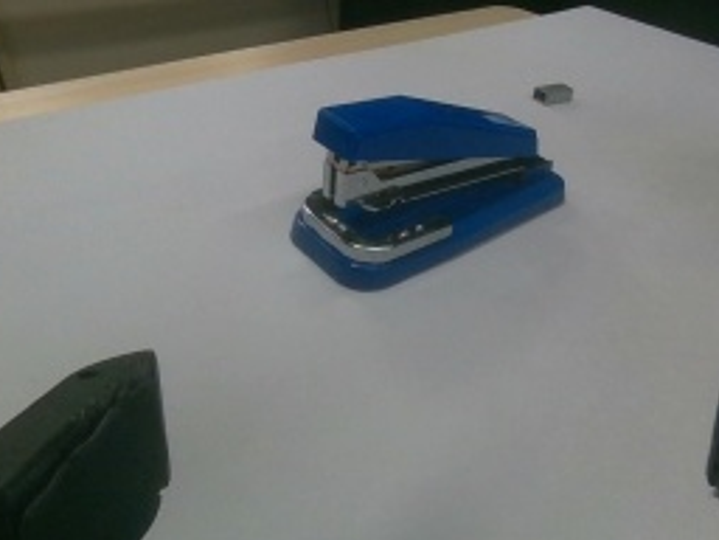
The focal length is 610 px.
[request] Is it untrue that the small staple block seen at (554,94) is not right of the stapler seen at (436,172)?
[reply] yes
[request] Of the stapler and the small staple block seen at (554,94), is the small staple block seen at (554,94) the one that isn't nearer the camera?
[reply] yes
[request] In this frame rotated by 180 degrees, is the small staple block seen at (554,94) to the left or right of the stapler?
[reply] left
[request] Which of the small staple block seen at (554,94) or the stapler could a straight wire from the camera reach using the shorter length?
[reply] the stapler
